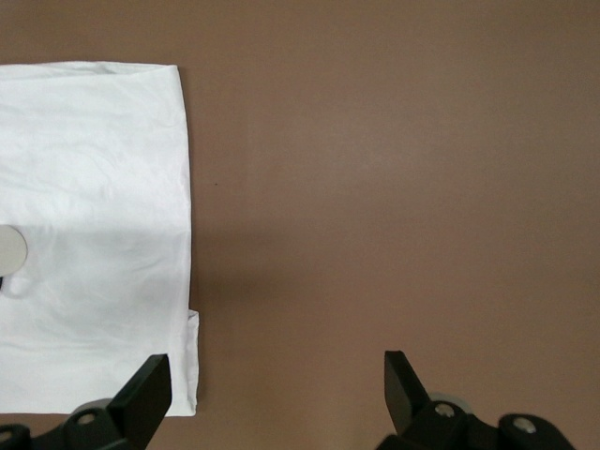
The spot at pixel (420,426) lies at roughly 9.9 centimeters from the camera.
From where the picture was taken, the spot at pixel (535,88) is about 58.8 centimeters away.
The range from the camera to the spot at pixel (208,218) is 62.2 centimeters.
In this image, the depth of the spot at pixel (157,273) is roughly 62.2 centimeters.
The range from the camera to the spot at pixel (304,313) is 64.0 centimeters.
